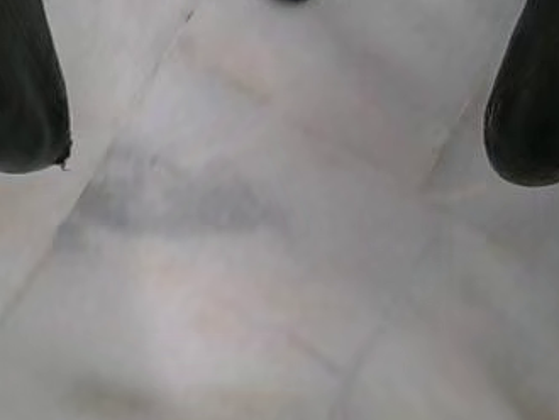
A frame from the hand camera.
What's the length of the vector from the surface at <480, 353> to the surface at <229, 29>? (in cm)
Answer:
40.0 cm
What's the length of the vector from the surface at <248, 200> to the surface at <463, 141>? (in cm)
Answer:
21.2 cm
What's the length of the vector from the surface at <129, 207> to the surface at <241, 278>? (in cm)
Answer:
12.8 cm
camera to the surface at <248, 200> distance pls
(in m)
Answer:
0.647 m
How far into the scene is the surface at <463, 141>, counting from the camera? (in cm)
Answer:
64.7 cm
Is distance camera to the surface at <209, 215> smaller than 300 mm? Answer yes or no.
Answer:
no
